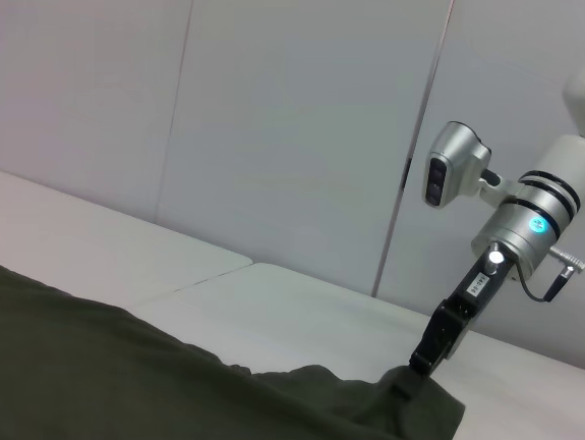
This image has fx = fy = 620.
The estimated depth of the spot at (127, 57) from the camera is 94.1 cm.
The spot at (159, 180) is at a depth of 94.7 cm.
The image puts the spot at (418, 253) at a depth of 81.3 cm.
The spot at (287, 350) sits 60.2 cm from the camera.
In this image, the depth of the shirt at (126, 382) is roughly 47.2 cm.
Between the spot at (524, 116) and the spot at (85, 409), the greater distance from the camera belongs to the spot at (524, 116).
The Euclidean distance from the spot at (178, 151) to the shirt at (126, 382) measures 51.1 cm.
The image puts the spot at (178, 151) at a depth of 92.8 cm.
